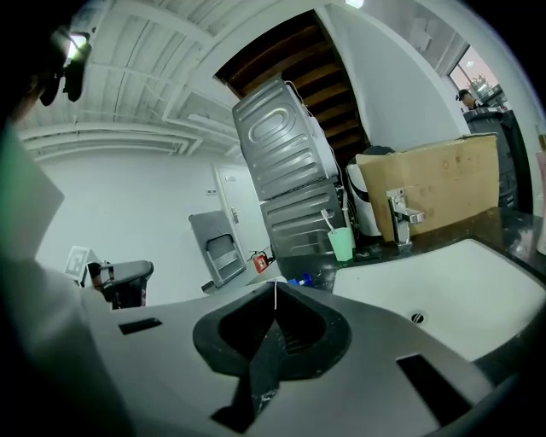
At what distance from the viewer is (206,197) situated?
2093mm

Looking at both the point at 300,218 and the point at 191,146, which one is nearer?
the point at 300,218

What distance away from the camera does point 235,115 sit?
2.695ft

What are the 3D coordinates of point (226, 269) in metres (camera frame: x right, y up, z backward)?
(-0.765, -0.759, -1.830)

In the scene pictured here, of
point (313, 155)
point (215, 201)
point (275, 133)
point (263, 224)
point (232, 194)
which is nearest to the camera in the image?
point (313, 155)

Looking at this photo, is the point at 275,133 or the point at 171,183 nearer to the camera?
the point at 275,133

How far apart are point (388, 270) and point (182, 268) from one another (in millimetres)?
2084

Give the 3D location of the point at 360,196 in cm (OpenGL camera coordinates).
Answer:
(84.1, 23.2, -114.5)

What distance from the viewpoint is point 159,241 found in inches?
52.55

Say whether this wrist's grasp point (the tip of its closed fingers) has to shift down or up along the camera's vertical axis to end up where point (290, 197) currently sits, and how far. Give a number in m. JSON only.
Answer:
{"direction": "up", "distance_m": 0.188}

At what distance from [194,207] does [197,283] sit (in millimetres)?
1176

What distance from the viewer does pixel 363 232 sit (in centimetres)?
117.7

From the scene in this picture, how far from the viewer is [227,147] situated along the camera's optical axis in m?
2.516

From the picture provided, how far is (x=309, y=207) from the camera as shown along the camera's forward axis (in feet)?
2.382

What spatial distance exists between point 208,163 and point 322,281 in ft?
9.050

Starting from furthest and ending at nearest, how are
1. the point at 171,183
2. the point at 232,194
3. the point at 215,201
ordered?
the point at 232,194 → the point at 215,201 → the point at 171,183

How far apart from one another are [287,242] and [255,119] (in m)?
0.889

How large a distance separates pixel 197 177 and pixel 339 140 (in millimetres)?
2517

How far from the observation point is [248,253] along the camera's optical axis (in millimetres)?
2589

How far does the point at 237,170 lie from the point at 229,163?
0.868ft

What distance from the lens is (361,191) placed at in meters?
1.126

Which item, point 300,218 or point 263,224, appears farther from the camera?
point 263,224

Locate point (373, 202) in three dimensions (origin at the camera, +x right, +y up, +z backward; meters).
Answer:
(0.535, 0.095, -0.610)

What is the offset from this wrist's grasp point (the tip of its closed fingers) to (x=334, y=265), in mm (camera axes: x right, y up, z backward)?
(185, -87, -254)

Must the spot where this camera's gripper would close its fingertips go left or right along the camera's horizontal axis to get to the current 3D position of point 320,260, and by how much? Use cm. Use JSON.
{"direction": "right", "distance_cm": 16.1}

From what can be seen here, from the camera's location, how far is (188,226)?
68.33 inches

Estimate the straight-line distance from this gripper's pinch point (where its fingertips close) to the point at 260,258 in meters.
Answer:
1.129
